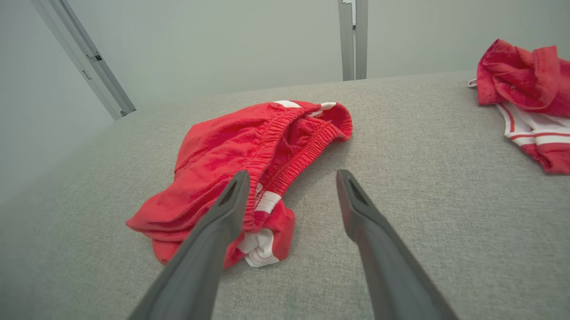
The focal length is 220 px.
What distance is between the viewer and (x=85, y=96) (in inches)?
31.89

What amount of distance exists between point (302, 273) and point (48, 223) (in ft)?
1.177

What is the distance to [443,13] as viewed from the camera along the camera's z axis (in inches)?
21.60

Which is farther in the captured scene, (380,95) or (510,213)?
(380,95)

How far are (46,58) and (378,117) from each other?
3.414 feet

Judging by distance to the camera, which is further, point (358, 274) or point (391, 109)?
point (391, 109)

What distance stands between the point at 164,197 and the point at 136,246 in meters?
0.091

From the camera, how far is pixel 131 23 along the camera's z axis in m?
0.772

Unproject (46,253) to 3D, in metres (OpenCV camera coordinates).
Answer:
(-0.288, 0.115, 0.250)

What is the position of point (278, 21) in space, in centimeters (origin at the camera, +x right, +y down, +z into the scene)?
(-1.9, -41.9, 66.1)

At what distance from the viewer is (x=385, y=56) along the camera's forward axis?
649 mm

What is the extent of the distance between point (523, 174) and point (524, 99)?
0.100 meters

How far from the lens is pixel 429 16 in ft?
1.839

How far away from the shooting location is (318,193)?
0.214 metres

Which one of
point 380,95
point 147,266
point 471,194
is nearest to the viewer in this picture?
point 471,194

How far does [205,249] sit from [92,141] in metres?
0.577

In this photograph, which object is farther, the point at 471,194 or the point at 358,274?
the point at 471,194

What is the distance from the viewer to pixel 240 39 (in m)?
0.721

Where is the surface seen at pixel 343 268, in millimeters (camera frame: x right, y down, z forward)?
(43, 82, 163)

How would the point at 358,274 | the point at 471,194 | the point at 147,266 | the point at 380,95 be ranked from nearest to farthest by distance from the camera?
the point at 358,274 → the point at 471,194 → the point at 147,266 → the point at 380,95

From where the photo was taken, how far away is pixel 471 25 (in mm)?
547

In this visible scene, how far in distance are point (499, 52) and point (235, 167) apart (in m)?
0.349

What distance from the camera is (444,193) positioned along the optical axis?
18.6cm
